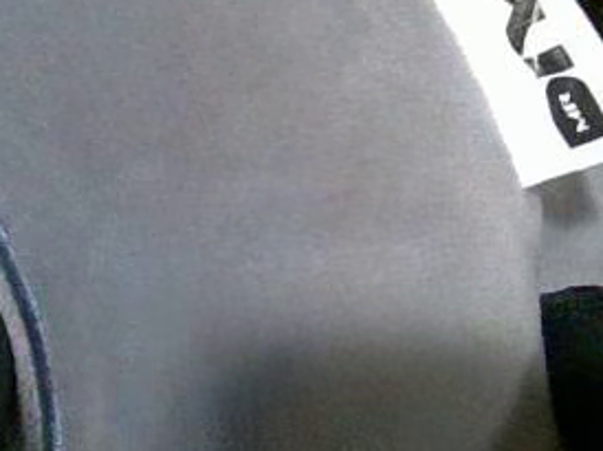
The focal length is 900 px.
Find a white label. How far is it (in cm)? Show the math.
Position in the image: (568, 115)
Endpoints: (480, 83), (593, 29)
Apparent span = √((593 - 480)² + (83 - 29)²) = 125 px
True span ≈ 1.2 cm
Depth = focal length × true span / apparent span = 900 × 1.2 / 125 = 8.6 cm
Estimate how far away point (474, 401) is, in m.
0.081
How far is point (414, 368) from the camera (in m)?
0.081
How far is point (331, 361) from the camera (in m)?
0.081
